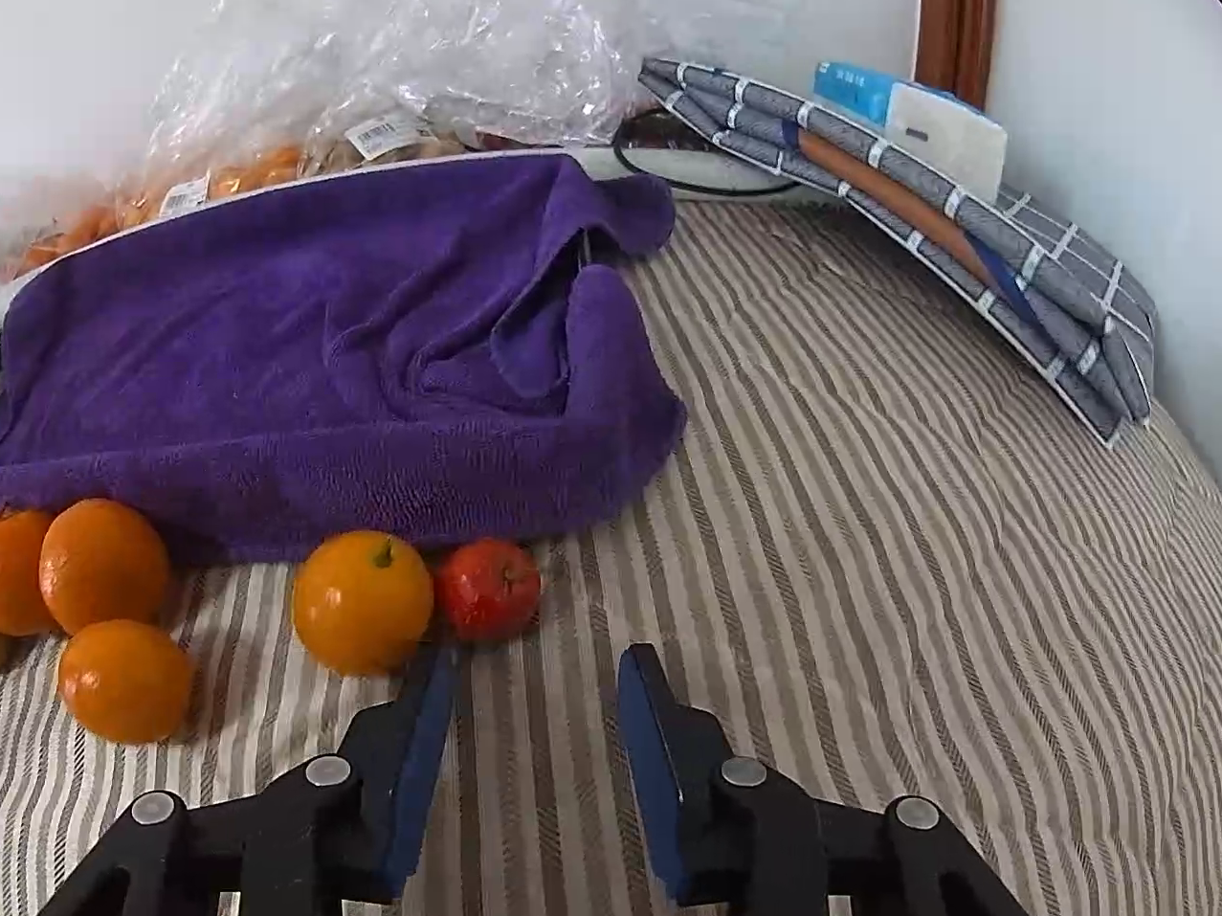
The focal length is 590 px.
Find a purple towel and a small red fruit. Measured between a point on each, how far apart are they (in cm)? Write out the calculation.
Purple towel: at (404, 352), depth ≈ 19.5 cm
Small red fruit: at (488, 582), depth ≈ 12.5 cm
Gap in the image plane ≈ 7.8 cm
Depth gap = 19.5 − 12.5 = 7.0 cm
Distance = √(gap in the image plane² + depth gap²) = √(7.8² + 7.0²) = 10.5 cm
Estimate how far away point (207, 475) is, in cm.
13.1
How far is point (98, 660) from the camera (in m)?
0.105
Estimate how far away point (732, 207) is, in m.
0.292
